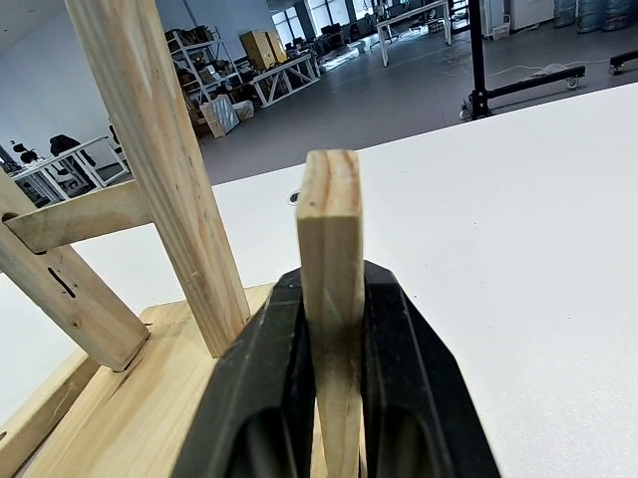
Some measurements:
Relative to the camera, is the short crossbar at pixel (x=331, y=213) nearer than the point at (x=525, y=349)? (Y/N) Y
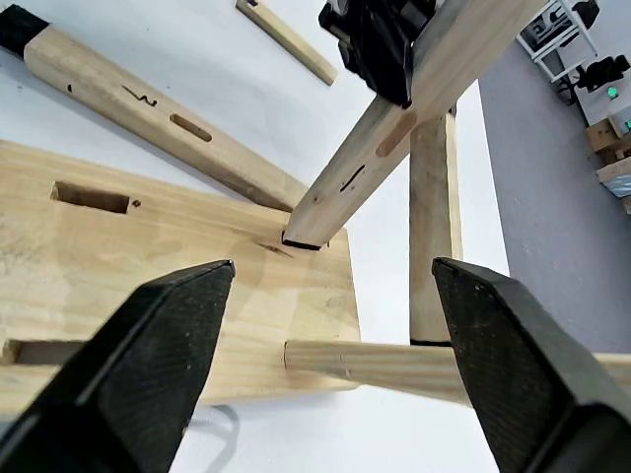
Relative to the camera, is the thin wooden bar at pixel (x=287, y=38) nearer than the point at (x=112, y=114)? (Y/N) N
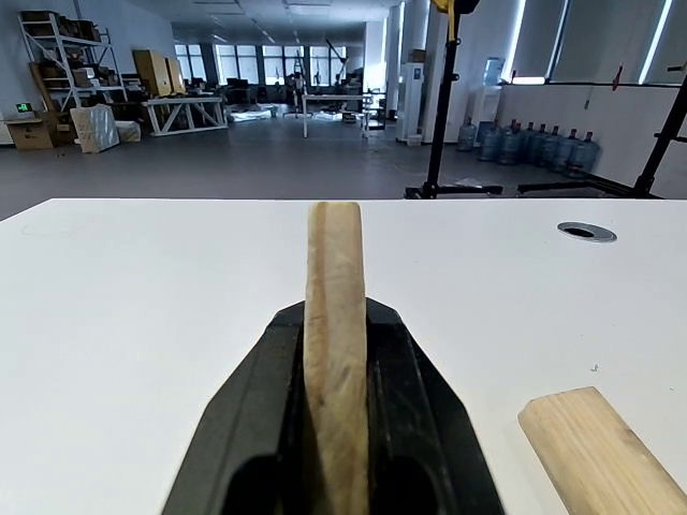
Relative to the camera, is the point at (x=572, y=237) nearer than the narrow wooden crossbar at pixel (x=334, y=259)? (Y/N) N
